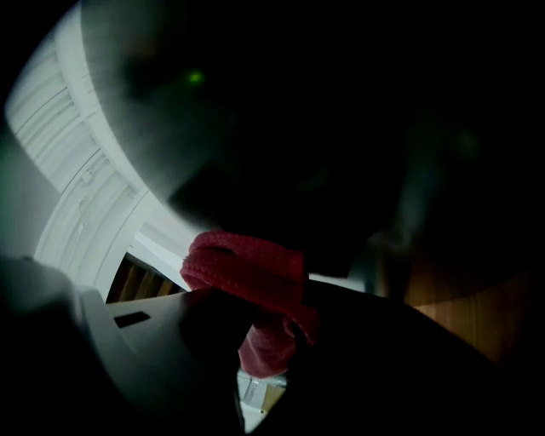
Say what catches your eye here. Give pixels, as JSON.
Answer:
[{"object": "dark fridge", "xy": [324, 111]}, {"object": "red cloth", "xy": [251, 269]}]

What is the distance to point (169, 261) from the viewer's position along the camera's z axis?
0.950 metres
